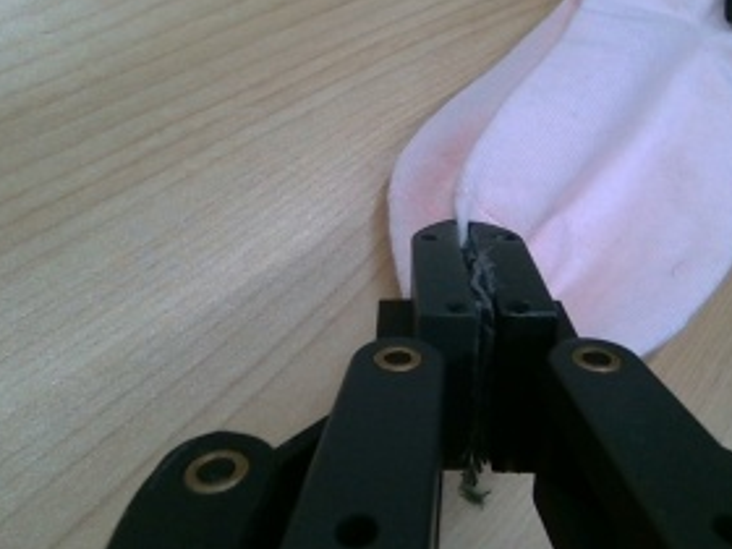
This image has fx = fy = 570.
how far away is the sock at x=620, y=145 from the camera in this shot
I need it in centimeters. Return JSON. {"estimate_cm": 14.9}
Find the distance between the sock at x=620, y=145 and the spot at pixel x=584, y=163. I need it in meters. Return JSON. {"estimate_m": 0.018}
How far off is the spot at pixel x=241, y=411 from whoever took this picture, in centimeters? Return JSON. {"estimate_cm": 10.5}
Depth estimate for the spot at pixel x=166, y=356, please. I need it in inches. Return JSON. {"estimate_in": 4.1}
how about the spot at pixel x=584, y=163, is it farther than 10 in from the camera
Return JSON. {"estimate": false}
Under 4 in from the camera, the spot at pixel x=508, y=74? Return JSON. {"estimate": false}
